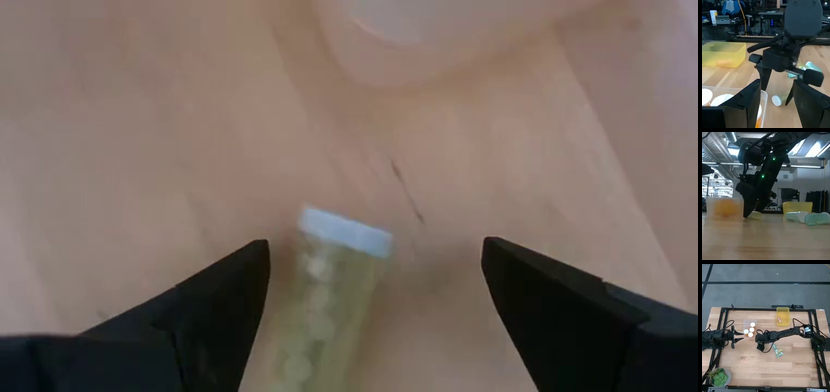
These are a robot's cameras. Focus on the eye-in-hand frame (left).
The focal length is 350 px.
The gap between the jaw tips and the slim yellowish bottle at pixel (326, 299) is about 2 centimetres.
